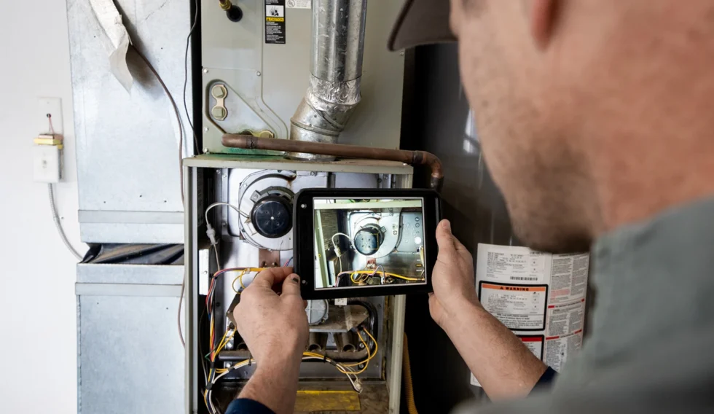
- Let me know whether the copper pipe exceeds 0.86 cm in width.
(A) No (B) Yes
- B
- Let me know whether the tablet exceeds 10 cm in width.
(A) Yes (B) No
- A
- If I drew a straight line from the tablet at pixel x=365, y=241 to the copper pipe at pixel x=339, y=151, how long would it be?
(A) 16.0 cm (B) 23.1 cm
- A
